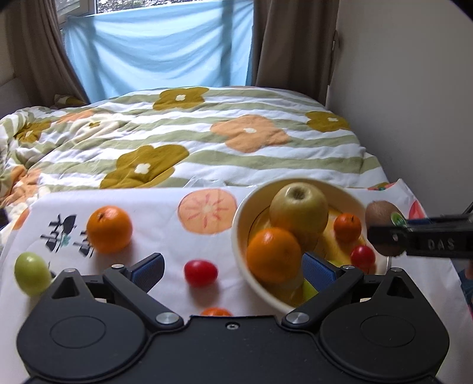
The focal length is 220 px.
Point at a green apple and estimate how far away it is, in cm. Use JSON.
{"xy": [299, 207], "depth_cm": 22.8}
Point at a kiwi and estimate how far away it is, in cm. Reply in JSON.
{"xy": [378, 212], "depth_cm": 18.6}
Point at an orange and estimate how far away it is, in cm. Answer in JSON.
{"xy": [109, 227], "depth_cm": 22.3}
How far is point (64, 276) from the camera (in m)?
0.076
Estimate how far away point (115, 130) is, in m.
0.825
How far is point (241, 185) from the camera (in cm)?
61.2
